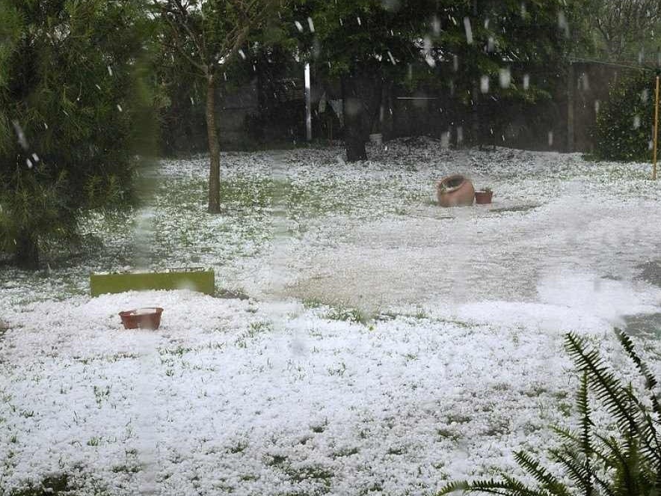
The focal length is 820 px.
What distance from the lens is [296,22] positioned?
722 inches

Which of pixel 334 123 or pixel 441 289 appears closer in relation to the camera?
pixel 441 289

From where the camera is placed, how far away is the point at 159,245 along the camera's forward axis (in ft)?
34.3

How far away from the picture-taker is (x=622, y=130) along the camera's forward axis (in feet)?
63.3

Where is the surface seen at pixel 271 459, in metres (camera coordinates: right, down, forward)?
(-0.29, 1.04, 4.07)

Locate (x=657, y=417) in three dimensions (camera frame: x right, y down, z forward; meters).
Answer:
(1.78, 0.92, 4.40)

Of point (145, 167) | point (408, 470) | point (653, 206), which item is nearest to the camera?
point (408, 470)

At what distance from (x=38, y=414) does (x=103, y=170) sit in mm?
4666

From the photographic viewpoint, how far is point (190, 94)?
2089cm

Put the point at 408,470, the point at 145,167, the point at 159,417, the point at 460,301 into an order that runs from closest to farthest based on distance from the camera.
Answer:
the point at 408,470, the point at 159,417, the point at 460,301, the point at 145,167

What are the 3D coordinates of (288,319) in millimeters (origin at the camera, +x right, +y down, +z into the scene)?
(-349, 589, 6875)

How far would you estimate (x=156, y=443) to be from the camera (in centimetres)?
429

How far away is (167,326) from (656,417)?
3916mm

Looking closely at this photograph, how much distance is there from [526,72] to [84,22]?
46.0 ft

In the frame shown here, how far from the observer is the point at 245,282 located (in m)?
8.38

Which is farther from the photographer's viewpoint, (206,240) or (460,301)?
(206,240)

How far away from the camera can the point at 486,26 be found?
717 inches

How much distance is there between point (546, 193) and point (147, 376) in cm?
1074

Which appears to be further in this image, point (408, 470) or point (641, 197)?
point (641, 197)

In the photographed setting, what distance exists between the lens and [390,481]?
3.76 meters

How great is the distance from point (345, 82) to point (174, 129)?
4582mm

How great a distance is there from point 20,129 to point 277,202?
6166mm

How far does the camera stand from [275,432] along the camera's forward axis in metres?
4.42
